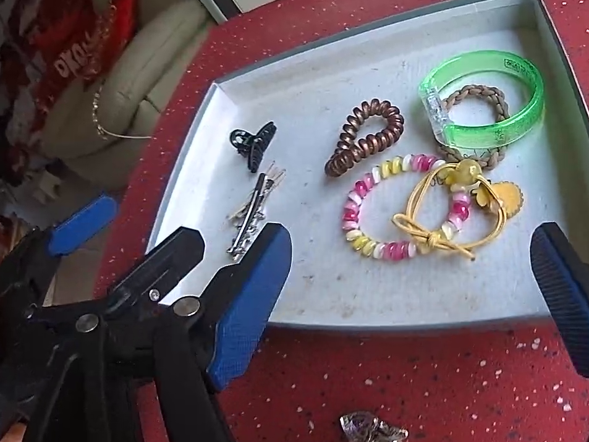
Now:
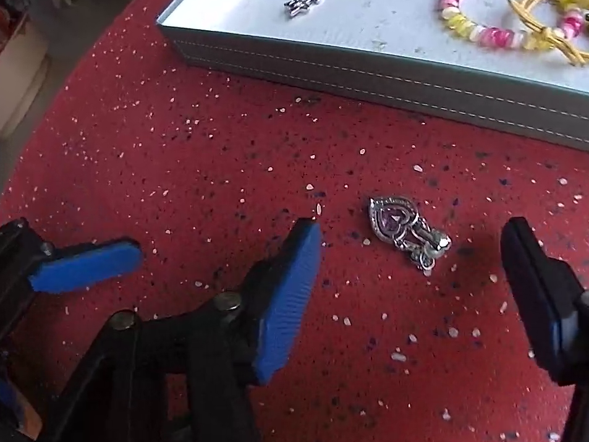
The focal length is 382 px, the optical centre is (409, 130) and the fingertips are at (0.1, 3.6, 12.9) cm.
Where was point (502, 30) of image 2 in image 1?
[398, 243]
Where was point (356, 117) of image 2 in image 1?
[312, 348]
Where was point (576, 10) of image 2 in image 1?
[460, 190]
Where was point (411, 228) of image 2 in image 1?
[375, 431]
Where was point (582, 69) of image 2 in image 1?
[477, 255]
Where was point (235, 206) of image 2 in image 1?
[255, 431]
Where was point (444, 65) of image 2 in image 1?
[357, 320]
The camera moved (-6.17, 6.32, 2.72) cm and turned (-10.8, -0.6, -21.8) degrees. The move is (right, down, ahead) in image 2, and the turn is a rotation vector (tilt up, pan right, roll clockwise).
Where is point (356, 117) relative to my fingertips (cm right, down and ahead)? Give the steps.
Match in image 1: (312, 348)
Lens distortion: too large to triangulate
Depth ~ 17.1 cm
Right of the camera = (x - centre x) * depth / focal length = (356 - 409) * 17.1 / 382 = -2.4 cm
Down from the camera = (y - centre y) * depth / focal length = (117 - 130) * 17.1 / 382 = -0.6 cm
From the fingertips = (right, down, depth) - fingertips = (-2.4, -0.6, 17.1) - (0.1, 3.6, 12.9) = (-2.5, -4.2, 4.2) cm
Between the fingers? no
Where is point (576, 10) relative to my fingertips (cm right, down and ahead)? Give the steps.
Match in image 1: (460, 190)
Lens distortion: too large to triangulate
Depth ~ 17.1 cm
Right of the camera ~ 8.4 cm
Down from the camera ~ -6.0 cm
From the fingertips = (right, down, depth) - fingertips = (8.4, -6.0, 17.1) - (0.1, 3.6, 12.9) = (8.3, -9.6, 4.2) cm
Between the fingers? no
